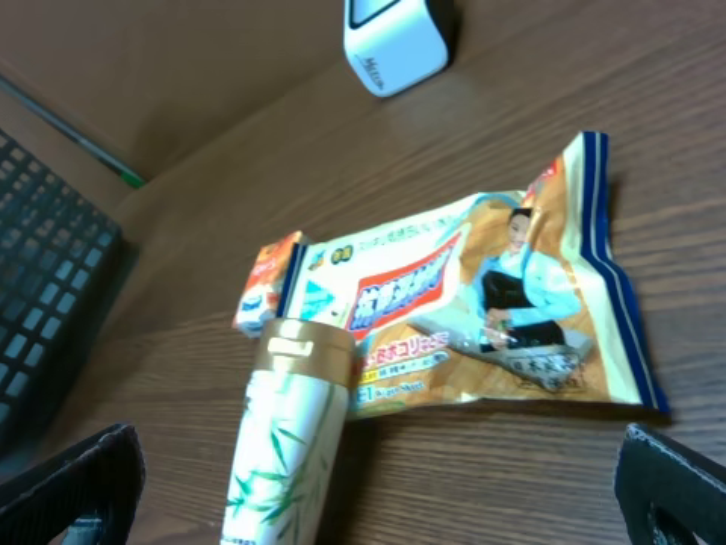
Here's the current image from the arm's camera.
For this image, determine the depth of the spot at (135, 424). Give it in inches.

17.4 inches.

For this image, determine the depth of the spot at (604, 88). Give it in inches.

11.4 inches.

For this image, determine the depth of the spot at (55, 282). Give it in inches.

24.4 inches.

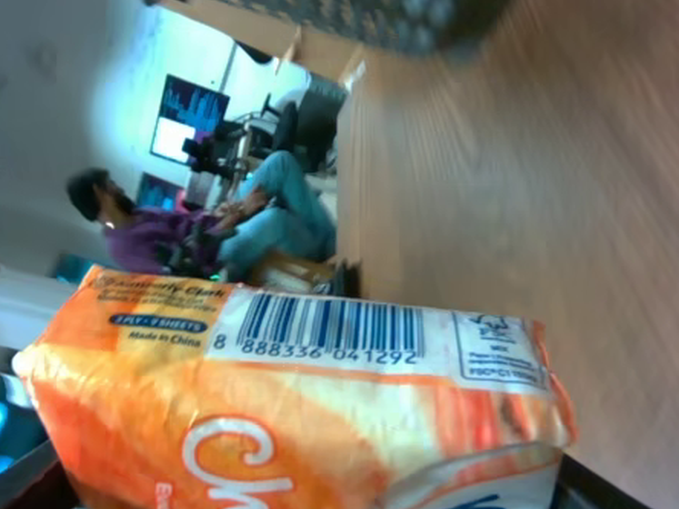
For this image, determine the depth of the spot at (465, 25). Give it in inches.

17.0 inches.

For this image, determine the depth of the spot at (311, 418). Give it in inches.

2.4 inches.

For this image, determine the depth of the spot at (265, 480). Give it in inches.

2.4 inches.

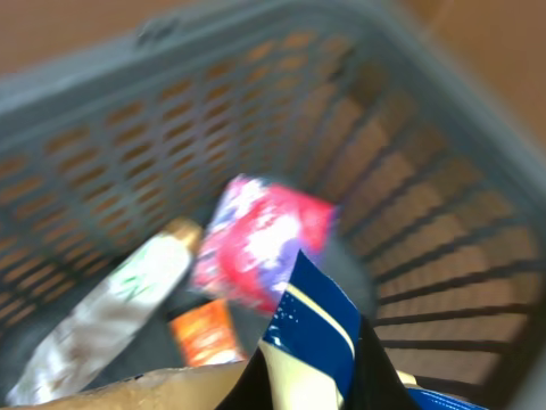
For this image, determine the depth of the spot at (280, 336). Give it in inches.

3.0 inches.

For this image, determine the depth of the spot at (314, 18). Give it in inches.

10.6 inches.

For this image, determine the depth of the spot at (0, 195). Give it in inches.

8.8 inches.

